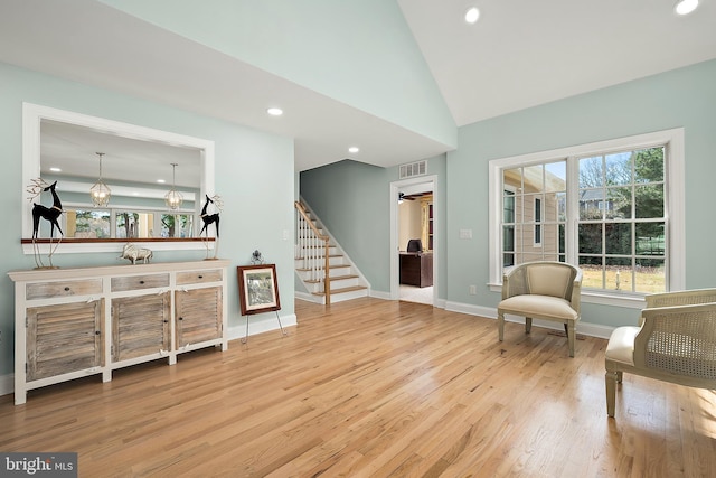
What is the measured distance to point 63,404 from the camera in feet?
7.18

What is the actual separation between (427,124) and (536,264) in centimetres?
220

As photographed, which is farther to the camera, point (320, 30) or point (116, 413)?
point (320, 30)

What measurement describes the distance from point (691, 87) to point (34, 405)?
6.19 meters

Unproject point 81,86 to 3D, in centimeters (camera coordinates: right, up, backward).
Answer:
(-235, 129, -264)

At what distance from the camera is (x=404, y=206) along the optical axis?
10.1 meters

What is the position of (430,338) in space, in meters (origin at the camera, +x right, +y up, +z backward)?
(0.82, -1.14, -3.56)

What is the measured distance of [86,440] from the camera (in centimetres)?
179

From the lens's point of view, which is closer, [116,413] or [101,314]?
[116,413]

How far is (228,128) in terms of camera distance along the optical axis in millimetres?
3555

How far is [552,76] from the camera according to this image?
360 cm

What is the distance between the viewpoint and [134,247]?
2818 millimetres

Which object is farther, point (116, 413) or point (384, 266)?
point (384, 266)

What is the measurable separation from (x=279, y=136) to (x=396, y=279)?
3.23 m

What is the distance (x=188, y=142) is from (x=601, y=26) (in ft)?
14.0

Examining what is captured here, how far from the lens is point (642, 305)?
3291 millimetres

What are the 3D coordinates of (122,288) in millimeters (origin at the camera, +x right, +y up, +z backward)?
(-1963, -410, -2598)

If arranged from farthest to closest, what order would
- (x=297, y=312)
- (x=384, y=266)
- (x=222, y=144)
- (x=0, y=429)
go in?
(x=384, y=266) > (x=297, y=312) > (x=222, y=144) > (x=0, y=429)

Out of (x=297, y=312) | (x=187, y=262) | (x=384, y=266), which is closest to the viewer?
(x=187, y=262)

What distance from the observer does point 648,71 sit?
10.6ft

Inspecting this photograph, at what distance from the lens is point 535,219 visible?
13.8ft

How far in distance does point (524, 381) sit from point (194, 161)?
15.0 feet

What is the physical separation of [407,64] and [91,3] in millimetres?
2968
